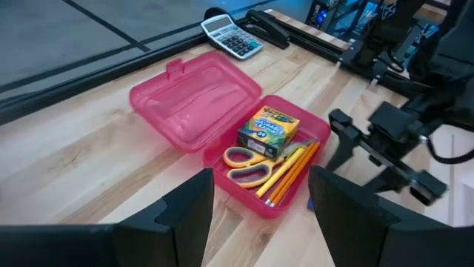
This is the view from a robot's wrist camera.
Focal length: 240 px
In the comparison of the green-and-yellow crayon box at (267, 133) and the orange pencil at (313, 149), the gripper's nearest is the green-and-yellow crayon box.
The sideways correction needed to align the end effector with the yellow stick at (295, 156) is 8.0 centimetres right.
The Euclidean distance from the gripper fingertips to the yellow-handled scissors is 27.1 centimetres.
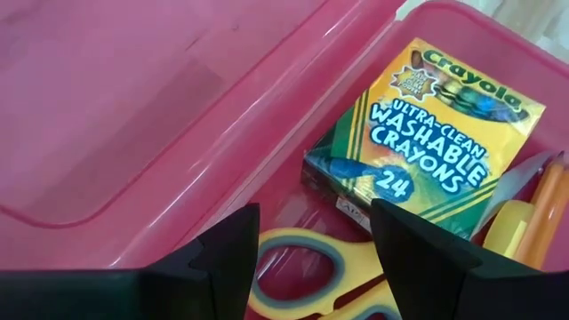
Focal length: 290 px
In the comparison of the orange pencil at (542, 199) and the green-and-yellow crayon box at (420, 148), the gripper's nearest is the green-and-yellow crayon box.
The sideways correction needed to align the end effector with the yellow-handled scissors is 2.0 centimetres right.
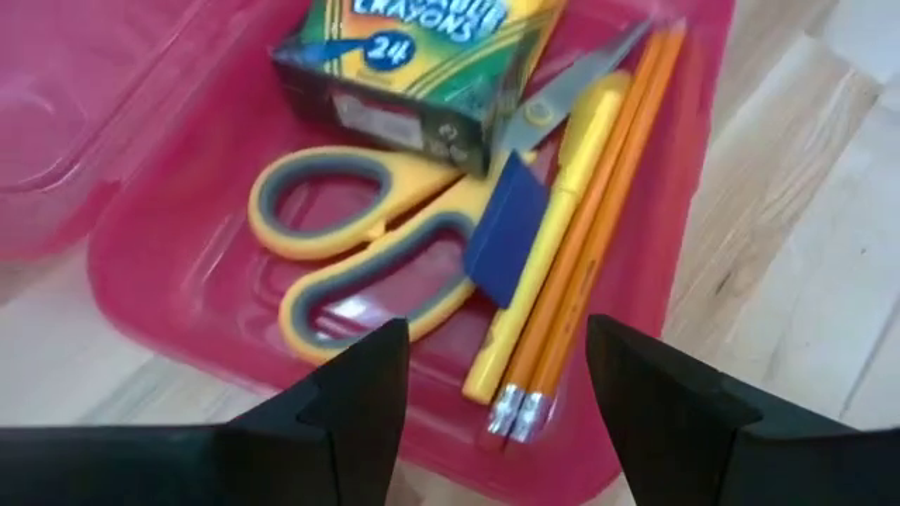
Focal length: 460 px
In the comparison of the yellow-handled scissors and the orange pencil at (544, 381), the gripper's nearest is the orange pencil.
The sideways correction needed to align the end effector with the green-and-yellow crayon box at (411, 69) is 2.3 centimetres left.
